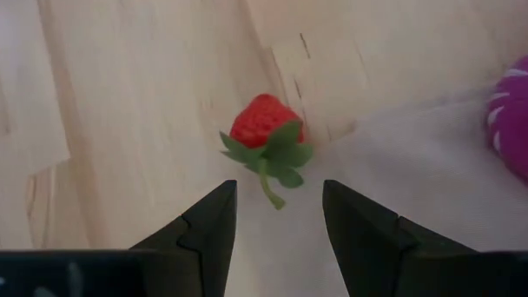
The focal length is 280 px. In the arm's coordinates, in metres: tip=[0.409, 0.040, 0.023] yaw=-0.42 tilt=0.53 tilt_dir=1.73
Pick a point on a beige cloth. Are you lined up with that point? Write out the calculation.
Beige cloth: at (433, 184)
Going straight down, the gripper lands at: (296, 186)
Error right in the image ≈ 0.056 m
Error up in the image ≈ 0.002 m
Image right, in the arm's axes = (cos(yaw), sin(yaw)) = (cos(-0.42), sin(-0.42)) = (0.913, -0.408)
Image up, in the arm's axes = (-sin(yaw), cos(yaw)) = (0.408, 0.913)
Move = error right · image right + error up · image up = 0.056 · (0.913, -0.408) + 0.002 · (0.408, 0.913) = (0.052, -0.021) m
Target = tip + move = (0.409, 0.040) + (0.052, -0.021) = (0.461, 0.019) m
Distance to move = √(0.052² + (-0.021)²) = 0.056 m
Lined up (within 0.02 m)? 0.056 ≥ 0.02, so no
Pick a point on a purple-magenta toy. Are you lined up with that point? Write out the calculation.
Purple-magenta toy: at (516, 115)
Going straight down, the gripper lands at: (296, 186)
Error right in the image ≈ 0.076 m
Error up in the image ≈ 0.026 m
Image right, in the arm's axes = (cos(yaw), sin(yaw)) = (cos(-0.42), sin(-0.42)) = (0.913, -0.408)
Image up, in the arm's axes = (-sin(yaw), cos(yaw)) = (0.408, 0.913)
Move = error right · image right + error up · image up = 0.076 · (0.913, -0.408) + 0.026 · (0.408, 0.913) = (0.080, -0.007) m
Target = tip + move = (0.409, 0.040) + (0.080, -0.007) = (0.489, 0.033) m
Distance to move = √(0.080² + (-0.007)²) = 0.080 m
Lined up (within 0.02 m)? 0.080 ≥ 0.02, so no
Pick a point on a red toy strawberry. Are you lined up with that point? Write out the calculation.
Red toy strawberry: at (261, 123)
Going straight down, the gripper lands at: (296, 186)
Error right in the image ≈ -0.010 m
Error up in the image ≈ 0.026 m
Image right, in the arm's axes = (cos(yaw), sin(yaw)) = (cos(-0.42), sin(-0.42)) = (0.913, -0.408)
Image up, in the arm's axes = (-sin(yaw), cos(yaw)) = (0.408, 0.913)
Move = error right · image right + error up · image up = -0.010 · (0.913, -0.408) + 0.026 · (0.408, 0.913) = (0.001, 0.028) m
Target = tip + move = (0.409, 0.040) + (0.001, 0.028) = (0.410, 0.068) m
Distance to move = √(0.001² + 0.028²) = 0.028 m
Lined up (within 0.02 m)? 0.028 ≥ 0.02, so no
